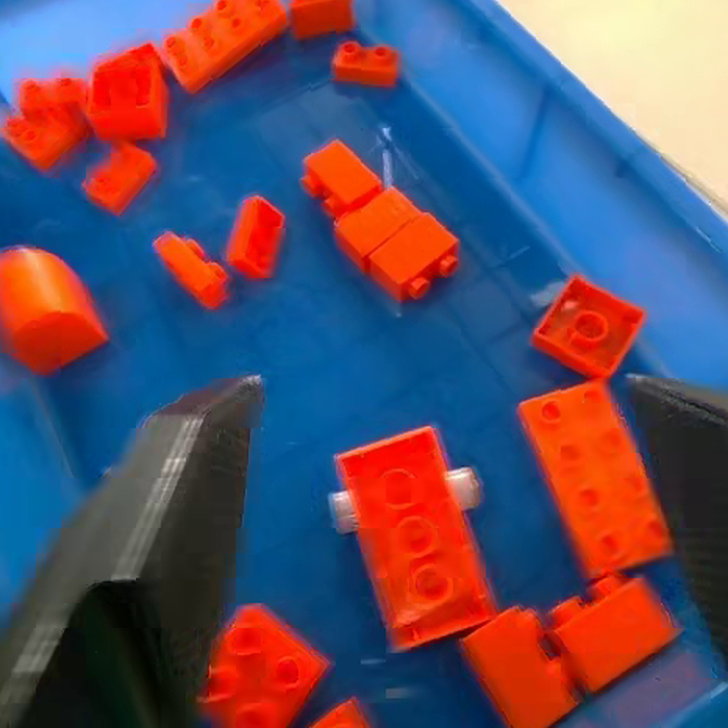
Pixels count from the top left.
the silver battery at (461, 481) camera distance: 18.0cm
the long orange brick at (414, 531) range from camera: 17.1cm
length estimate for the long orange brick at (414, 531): 5.5cm
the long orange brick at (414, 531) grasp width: 3.0cm
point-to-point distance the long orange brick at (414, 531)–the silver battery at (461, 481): 2.1cm
